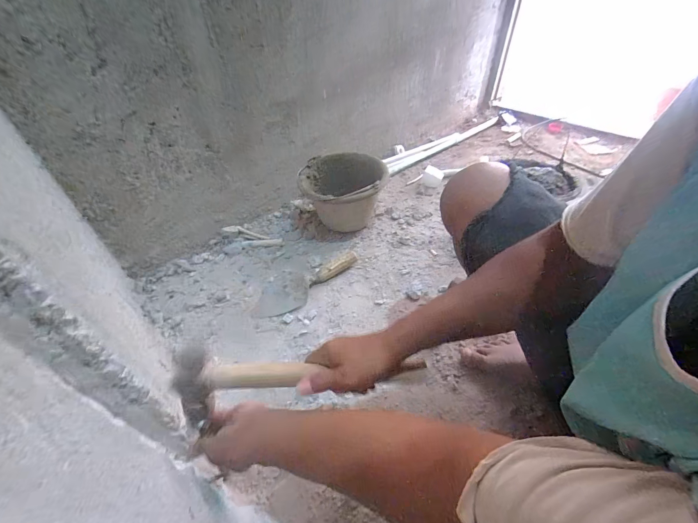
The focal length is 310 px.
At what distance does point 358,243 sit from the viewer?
0.91 metres

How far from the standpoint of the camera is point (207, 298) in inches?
30.87

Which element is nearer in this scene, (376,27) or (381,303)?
(381,303)

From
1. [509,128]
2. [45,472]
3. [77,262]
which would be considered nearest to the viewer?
[45,472]

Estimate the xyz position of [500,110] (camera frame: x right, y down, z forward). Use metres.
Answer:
(0.775, -0.772, 1.588)

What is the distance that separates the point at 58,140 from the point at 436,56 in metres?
1.20

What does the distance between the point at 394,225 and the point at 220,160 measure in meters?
0.53

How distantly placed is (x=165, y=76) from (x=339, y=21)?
1.528ft

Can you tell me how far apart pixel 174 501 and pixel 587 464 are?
30.4 centimetres

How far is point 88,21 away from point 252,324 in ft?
2.12

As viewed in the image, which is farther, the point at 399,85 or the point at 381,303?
the point at 399,85

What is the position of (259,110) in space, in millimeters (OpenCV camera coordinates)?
(-236, -399, 820)

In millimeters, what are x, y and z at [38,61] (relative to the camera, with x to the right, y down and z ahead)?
(-543, -350, 543)

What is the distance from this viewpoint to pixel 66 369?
0.29 m

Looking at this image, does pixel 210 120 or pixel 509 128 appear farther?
pixel 509 128

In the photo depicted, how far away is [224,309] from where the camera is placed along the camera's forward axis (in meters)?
0.76

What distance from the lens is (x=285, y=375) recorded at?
36.7 cm

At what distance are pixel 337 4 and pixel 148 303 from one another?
86.5 cm

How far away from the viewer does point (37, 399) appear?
0.555 feet

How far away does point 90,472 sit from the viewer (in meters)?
0.18

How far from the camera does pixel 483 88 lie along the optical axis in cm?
147.8

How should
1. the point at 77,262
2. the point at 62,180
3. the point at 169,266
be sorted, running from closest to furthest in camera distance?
the point at 62,180 < the point at 77,262 < the point at 169,266

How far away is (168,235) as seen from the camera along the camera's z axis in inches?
32.96
